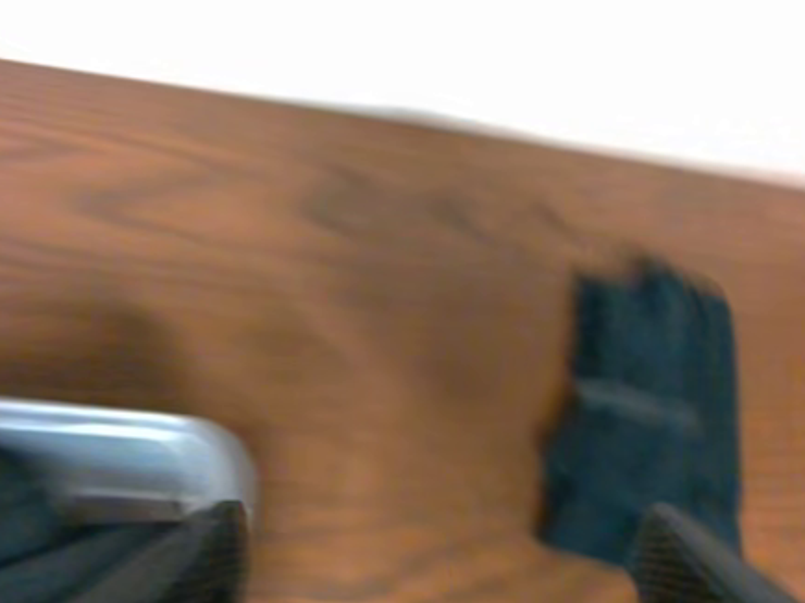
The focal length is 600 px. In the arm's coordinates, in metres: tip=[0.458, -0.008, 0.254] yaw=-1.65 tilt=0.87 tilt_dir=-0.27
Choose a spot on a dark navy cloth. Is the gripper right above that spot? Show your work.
Dark navy cloth: pixel (646, 417)
Where the gripper would land: (335, 582)
Offset right in the picture ≈ 0.201 m
Offset up in the picture ≈ 0.107 m
Picture right, in the arm's axes = (cos(yaw), sin(yaw)) = (cos(-1.65), sin(-1.65)) = (-0.079, -0.997)
Picture up, in the arm's axes = (-sin(yaw), cos(yaw)) = (0.997, -0.079)
Move = offset right × picture right + offset up × picture up = 0.201 × (-0.079, -0.997) + 0.107 × (0.997, -0.079) = (0.091, -0.209) m
Goal = tip + move = (0.458, -0.008) + (0.091, -0.209) = (0.549, -0.217) m
Distance to move = √(0.091² + (-0.209)²) = 0.228 m
Lined up (within 0.02 m)? 0.228 ≥ 0.02, so no
